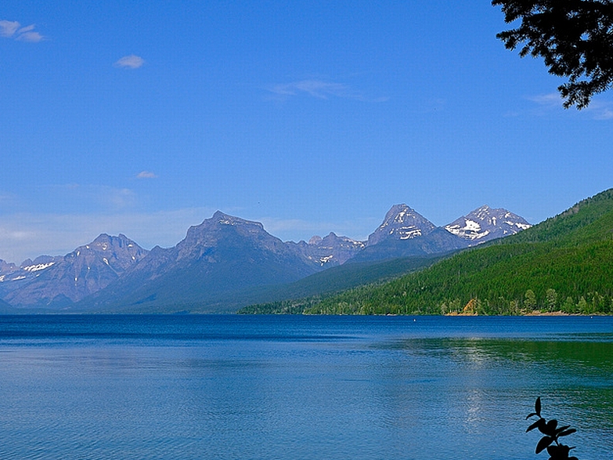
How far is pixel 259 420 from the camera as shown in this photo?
141ft

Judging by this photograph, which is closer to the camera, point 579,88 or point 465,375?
point 579,88

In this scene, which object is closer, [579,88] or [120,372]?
[579,88]

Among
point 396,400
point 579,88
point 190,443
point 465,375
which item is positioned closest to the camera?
point 579,88

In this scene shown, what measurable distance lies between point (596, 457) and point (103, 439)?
71.6ft

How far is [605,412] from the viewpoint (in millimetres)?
41756

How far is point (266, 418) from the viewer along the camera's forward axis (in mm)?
44028

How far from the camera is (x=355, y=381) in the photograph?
64846mm

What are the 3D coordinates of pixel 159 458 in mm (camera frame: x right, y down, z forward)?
(-5973, 9280, 32179)

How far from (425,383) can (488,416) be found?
2015 cm

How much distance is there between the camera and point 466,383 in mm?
60401

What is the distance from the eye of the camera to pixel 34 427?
1592 inches

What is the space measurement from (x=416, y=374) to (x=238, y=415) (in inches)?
1130

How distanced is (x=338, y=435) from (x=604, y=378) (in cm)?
3313

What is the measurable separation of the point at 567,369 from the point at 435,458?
145ft

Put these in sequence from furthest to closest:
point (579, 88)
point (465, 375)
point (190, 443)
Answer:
point (465, 375) > point (190, 443) > point (579, 88)

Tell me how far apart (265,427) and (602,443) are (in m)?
16.8

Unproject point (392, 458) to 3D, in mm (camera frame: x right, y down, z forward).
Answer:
(3448, 9159, 31149)

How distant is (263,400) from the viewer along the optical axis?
52392 millimetres

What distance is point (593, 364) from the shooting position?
76.7 meters

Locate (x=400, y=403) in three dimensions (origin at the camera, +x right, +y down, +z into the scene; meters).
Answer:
(5.94, 10.94, 49.30)

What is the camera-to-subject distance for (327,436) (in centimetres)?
3729
